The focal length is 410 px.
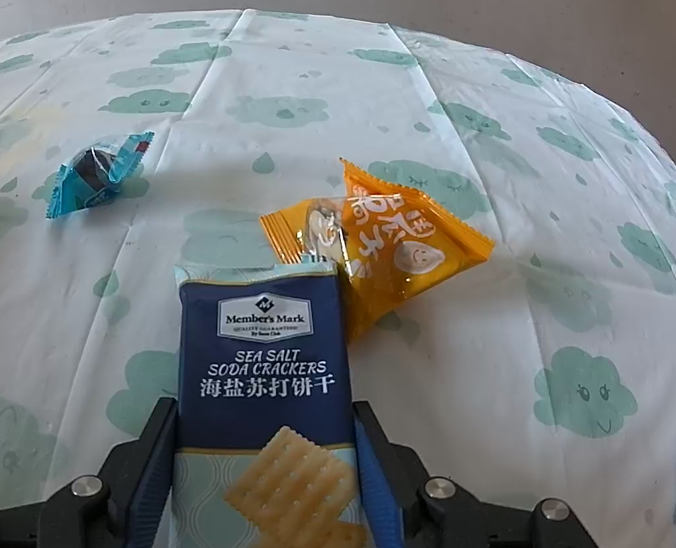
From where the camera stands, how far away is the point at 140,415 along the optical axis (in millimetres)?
113

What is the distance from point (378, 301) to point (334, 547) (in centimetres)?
8.0

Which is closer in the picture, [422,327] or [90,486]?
[90,486]

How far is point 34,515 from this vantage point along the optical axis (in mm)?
55

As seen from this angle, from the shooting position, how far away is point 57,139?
7.99 inches

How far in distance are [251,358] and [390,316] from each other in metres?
0.06

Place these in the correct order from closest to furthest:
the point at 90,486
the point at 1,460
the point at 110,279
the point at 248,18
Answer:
1. the point at 90,486
2. the point at 1,460
3. the point at 110,279
4. the point at 248,18

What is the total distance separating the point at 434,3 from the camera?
0.93 m

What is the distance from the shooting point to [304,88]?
10.77 inches

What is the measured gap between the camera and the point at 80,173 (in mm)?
153

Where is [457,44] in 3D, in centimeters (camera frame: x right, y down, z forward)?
(16.3, -28.8, 44.2)

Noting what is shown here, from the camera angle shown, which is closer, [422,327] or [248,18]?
[422,327]

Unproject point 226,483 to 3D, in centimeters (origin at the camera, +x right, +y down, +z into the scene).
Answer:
(-2.7, 5.4, 9.2)

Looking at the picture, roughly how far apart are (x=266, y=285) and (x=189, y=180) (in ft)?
0.30

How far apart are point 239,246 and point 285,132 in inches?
3.80

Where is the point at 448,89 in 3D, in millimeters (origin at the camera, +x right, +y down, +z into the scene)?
(101, -159, 321)

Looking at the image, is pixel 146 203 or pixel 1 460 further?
pixel 146 203

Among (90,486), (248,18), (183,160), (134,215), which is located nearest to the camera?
(90,486)

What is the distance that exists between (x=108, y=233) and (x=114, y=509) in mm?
133

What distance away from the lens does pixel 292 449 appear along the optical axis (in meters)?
0.10

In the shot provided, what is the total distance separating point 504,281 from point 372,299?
0.259 feet

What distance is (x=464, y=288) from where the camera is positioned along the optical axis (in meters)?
0.17

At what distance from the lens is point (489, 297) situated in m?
0.17
